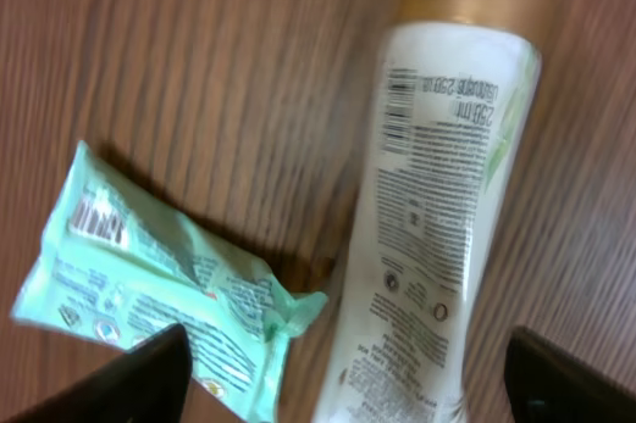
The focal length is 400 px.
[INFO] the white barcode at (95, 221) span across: 0.015m
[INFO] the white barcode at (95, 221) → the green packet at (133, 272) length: 0.027m
